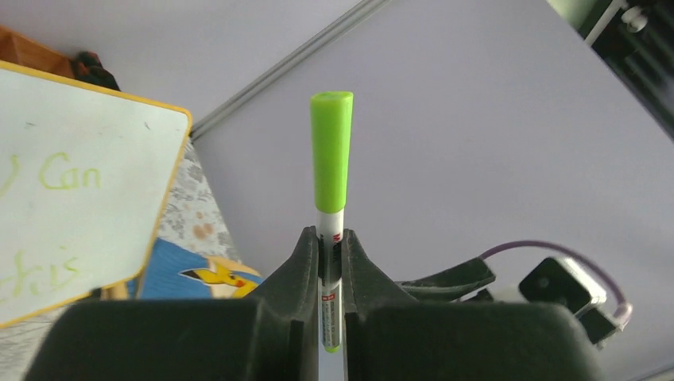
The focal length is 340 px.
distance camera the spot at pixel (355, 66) 902 mm or so.
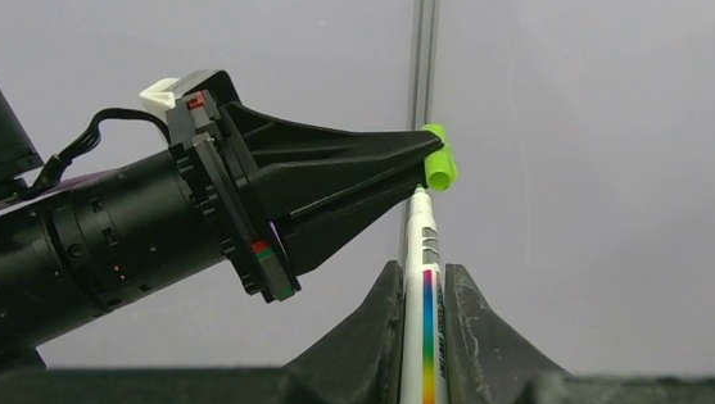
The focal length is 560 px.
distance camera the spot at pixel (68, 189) 249 mm or so.
